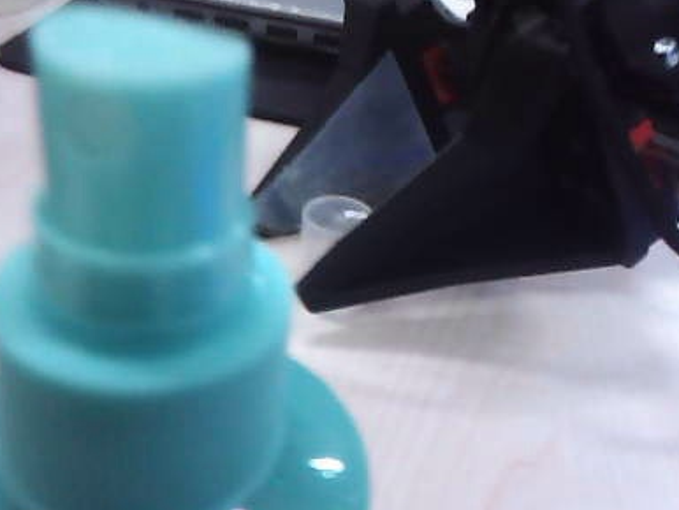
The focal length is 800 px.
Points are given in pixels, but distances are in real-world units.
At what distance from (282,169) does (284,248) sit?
2.3 centimetres

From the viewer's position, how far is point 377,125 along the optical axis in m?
0.237

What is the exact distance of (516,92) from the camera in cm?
17.6

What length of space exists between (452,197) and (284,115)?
121 millimetres

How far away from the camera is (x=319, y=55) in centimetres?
33.8

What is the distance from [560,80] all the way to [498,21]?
0.070ft

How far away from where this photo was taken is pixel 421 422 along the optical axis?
0.184 m

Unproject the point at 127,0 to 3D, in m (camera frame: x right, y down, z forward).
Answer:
(-0.088, -0.106, 0.337)

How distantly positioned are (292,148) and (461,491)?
0.112 metres

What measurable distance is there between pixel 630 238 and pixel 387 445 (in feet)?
0.246

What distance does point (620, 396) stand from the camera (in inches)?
7.84

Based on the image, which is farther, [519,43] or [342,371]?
[342,371]

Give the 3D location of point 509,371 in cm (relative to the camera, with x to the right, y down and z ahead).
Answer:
(4.3, 3.0, 20.2)

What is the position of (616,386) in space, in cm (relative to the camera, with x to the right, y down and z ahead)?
(7.0, 3.3, 20.2)

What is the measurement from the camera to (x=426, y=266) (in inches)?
7.81

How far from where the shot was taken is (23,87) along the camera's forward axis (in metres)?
0.298

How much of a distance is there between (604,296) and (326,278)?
0.087 m

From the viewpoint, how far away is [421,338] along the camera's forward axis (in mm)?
208

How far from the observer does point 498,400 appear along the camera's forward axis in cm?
19.3
